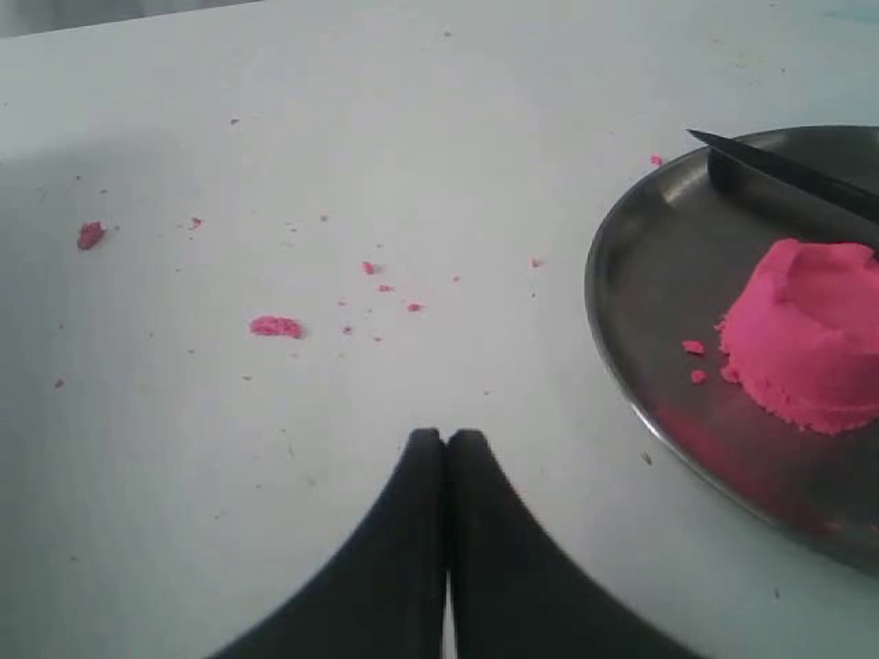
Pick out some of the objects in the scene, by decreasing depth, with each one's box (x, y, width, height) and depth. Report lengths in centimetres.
pink crumb: [77, 222, 29, 29], 40.6 cm
pink crumb: [250, 316, 54, 23], 33.3 cm
dark gray plate: [586, 126, 293, 444], 33.1 cm
black knife: [688, 130, 191, 94], 32.6 cm
pink crumb: [681, 340, 25, 16], 29.4 cm
pink kinetic sand lump: [718, 239, 161, 195], 24.8 cm

